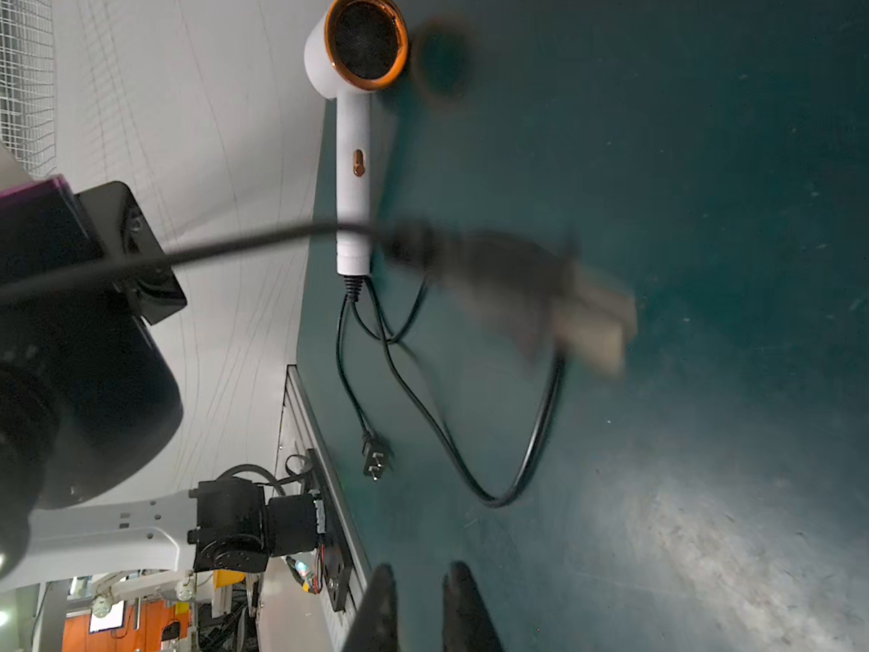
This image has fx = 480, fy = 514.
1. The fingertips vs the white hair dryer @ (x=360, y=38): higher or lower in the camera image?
lower
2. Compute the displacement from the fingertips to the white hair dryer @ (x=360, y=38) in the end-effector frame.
50 mm left, 102 mm up and 428 mm forward
